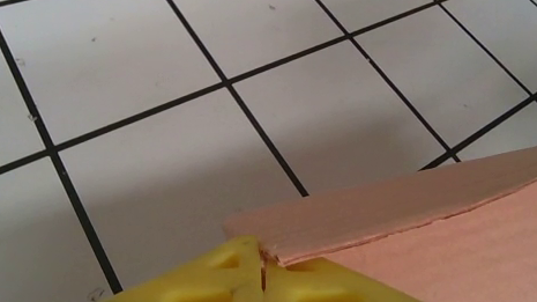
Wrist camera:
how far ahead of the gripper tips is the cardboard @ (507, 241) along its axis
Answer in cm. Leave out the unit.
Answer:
2.1
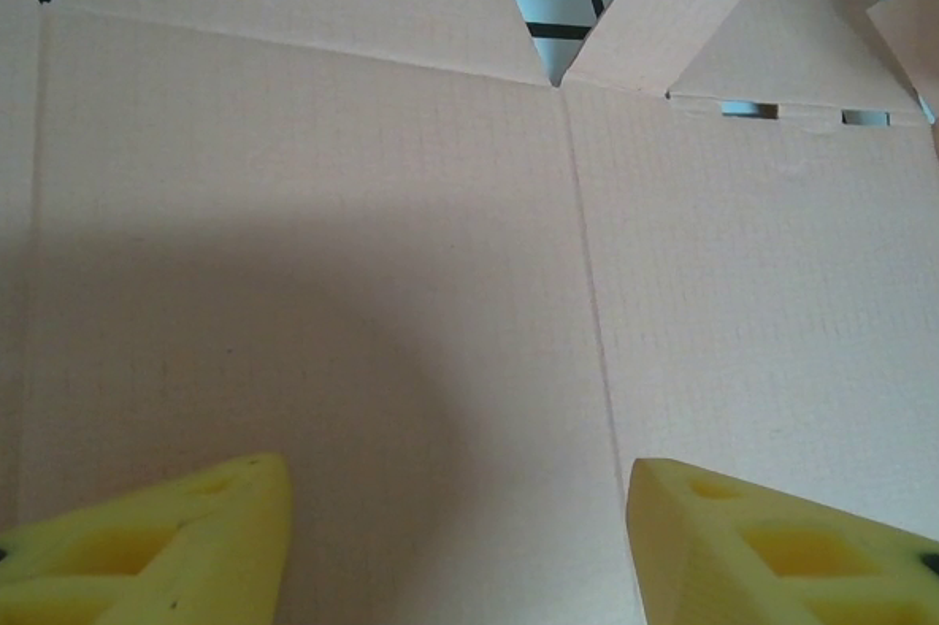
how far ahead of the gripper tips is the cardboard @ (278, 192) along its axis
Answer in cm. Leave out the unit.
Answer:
3.5
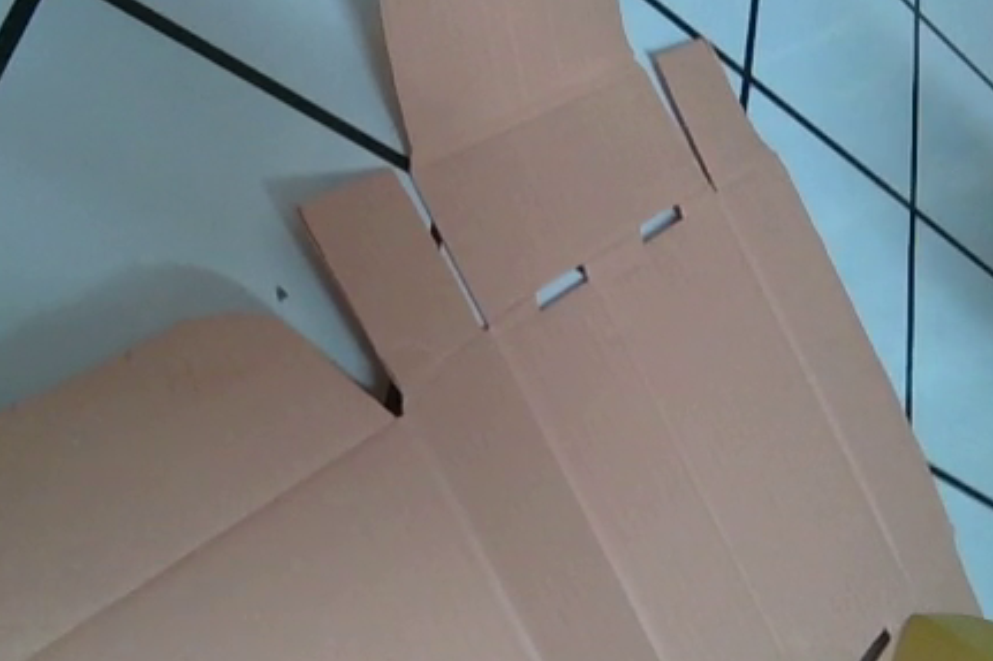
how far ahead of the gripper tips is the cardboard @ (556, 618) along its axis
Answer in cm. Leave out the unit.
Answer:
9.2
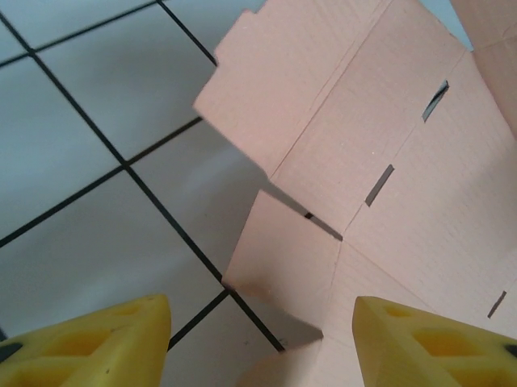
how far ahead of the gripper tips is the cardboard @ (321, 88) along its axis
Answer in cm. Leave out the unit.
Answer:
5.5
